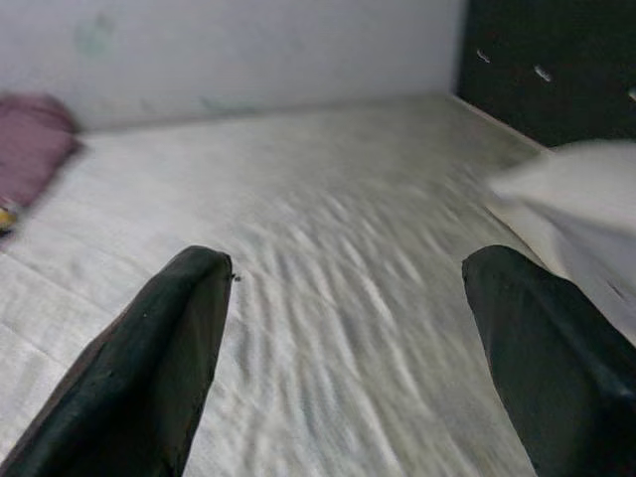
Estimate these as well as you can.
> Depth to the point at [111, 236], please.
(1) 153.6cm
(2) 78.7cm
2
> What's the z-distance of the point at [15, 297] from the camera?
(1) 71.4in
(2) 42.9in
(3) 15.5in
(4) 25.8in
4
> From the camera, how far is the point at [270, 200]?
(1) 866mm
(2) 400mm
1
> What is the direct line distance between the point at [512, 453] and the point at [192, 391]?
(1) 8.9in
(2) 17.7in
2
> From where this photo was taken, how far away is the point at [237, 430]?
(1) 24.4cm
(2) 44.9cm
2
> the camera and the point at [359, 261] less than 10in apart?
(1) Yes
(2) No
2
